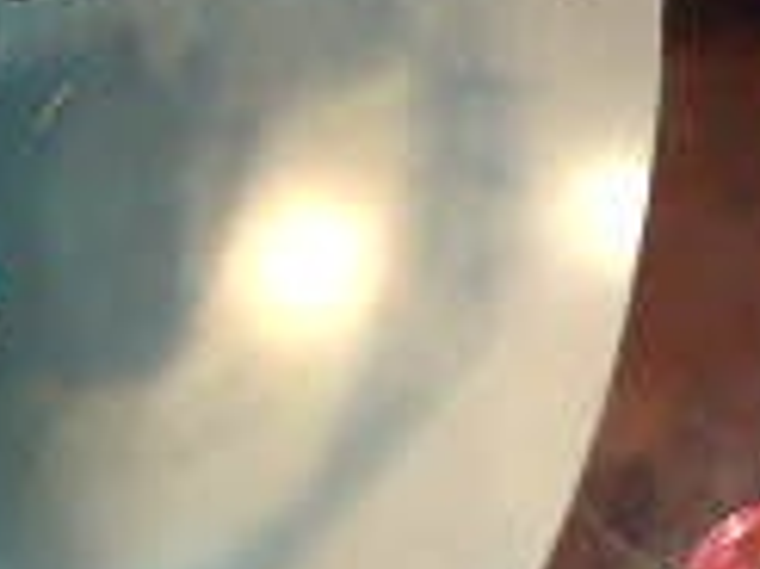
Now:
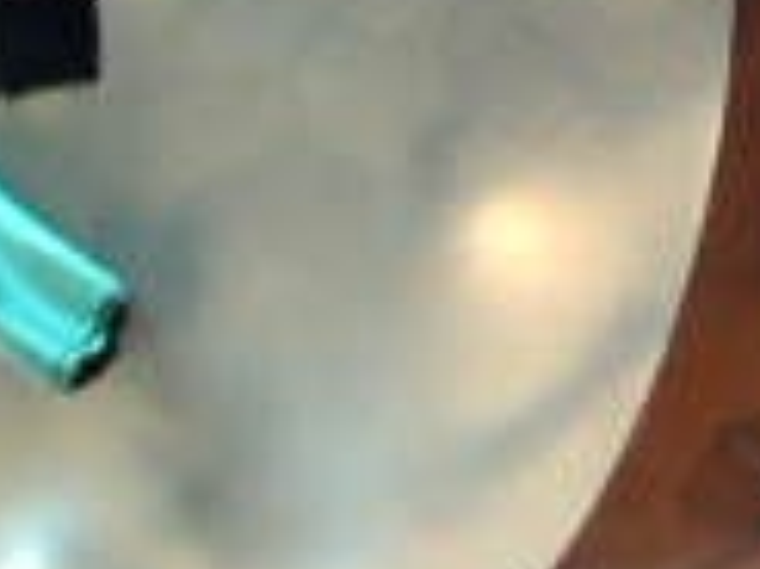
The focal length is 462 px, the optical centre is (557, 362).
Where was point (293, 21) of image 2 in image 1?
[198, 314]
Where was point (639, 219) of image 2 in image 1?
[537, 479]
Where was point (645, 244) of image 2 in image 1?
[541, 495]
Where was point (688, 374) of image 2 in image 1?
hidden
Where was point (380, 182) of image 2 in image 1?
[302, 478]
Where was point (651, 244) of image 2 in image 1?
[546, 494]
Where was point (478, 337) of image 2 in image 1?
out of view
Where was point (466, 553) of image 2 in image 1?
out of view
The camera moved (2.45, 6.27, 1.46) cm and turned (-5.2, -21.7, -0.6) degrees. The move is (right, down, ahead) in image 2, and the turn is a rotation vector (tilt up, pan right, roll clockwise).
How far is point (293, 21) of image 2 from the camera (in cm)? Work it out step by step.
In image 1: (198, 314)
Lens distortion: too large to triangulate
Depth ≈ 8.5 cm
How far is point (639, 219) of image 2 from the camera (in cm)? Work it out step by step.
In image 1: (537, 479)
Lens distortion: small
Without the rotation = (537, 479) rotated by (5.2, 21.7, 0.6) degrees = (716, 441)
Parallax in y = 441 − 219 = 222 px
Pixels from centre = 441 − 362 = 79 px
Depth = (focal length × move down − pixels from centre × move ahead) / parallax = (462 × 6.27 − 79 × 1.46) / 222 = (2896.74 − 115.34) / 222 = 2781.4 / 222 = 12.5 cm
